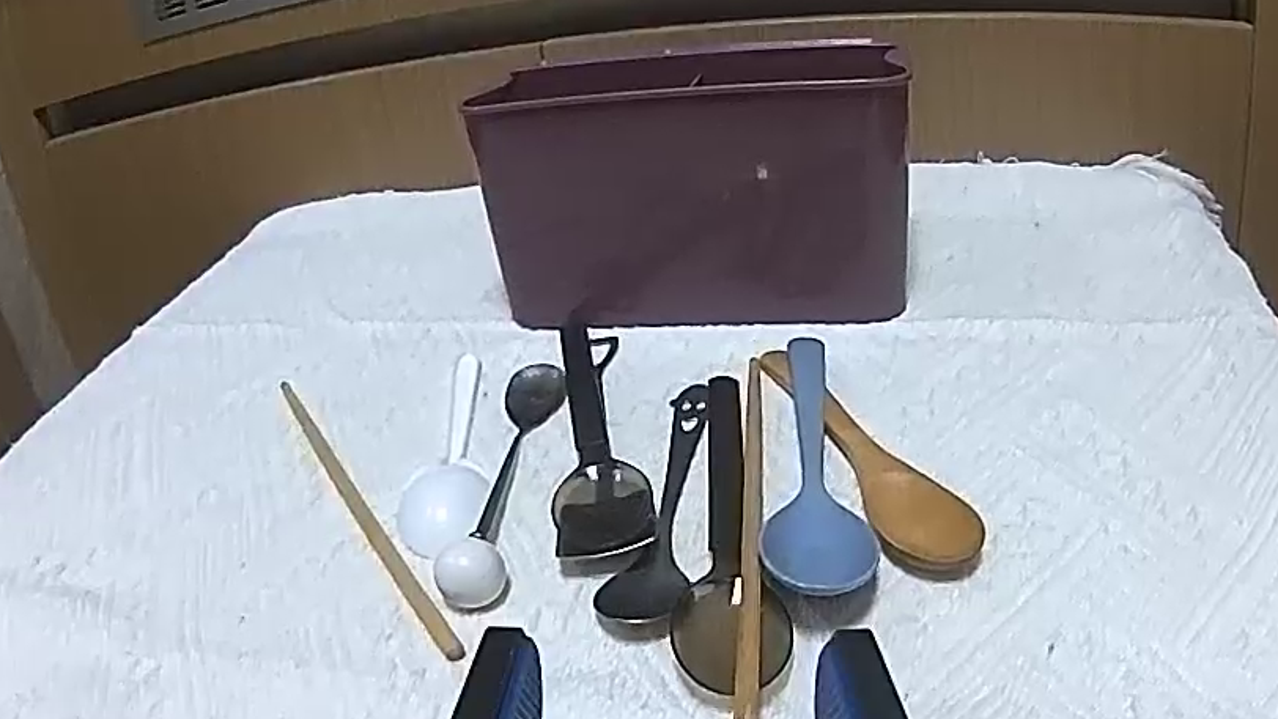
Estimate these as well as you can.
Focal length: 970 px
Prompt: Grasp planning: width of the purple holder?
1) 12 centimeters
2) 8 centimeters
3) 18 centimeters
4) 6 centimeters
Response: 3

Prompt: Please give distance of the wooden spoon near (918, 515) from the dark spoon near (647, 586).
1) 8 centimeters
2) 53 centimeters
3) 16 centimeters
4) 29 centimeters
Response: 1

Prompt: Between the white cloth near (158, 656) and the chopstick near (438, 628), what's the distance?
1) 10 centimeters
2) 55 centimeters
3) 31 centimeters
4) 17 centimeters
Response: 1

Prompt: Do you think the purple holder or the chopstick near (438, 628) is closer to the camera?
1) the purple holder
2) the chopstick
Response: 2

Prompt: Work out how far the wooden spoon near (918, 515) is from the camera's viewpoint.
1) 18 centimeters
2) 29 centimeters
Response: 2

